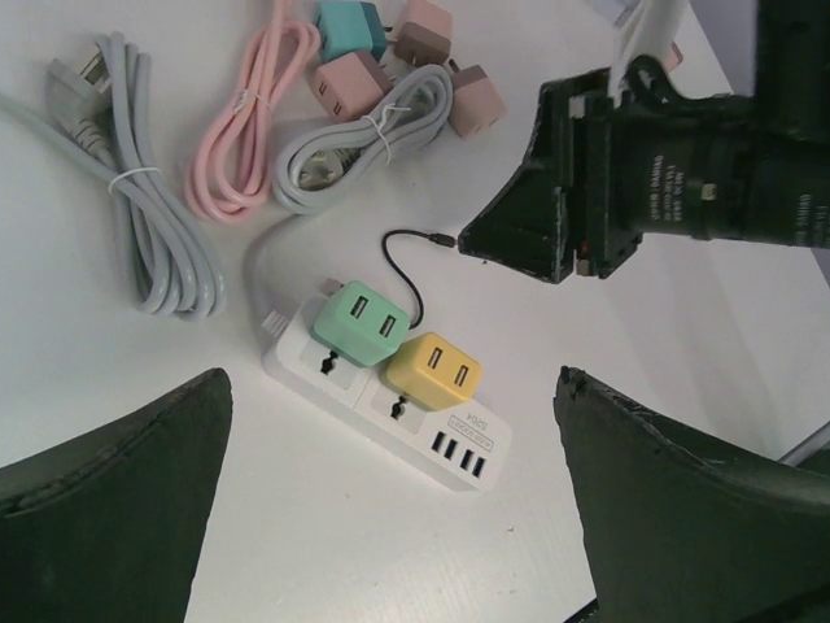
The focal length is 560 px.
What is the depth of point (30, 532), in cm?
6.8
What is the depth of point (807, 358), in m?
0.568
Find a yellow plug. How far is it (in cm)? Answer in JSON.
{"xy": [431, 373], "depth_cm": 29.3}
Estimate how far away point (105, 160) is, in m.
0.308
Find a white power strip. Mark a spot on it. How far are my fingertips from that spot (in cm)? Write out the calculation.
Where the fingertips would meet: at (392, 380), depth ≈ 14.9 cm
White power strip: at (450, 441), depth ≈ 33.7 cm
Forward = object depth − fingertip depth = 33.7 − 14.9 = 18.8 cm
Right of the fingertips ≈ 3.3 cm
Down from the fingertips ≈ 6.0 cm
Distance = √(forward² + right² + down²) = √(18.8² + 3.3² + 6.0²) = 20.0 cm
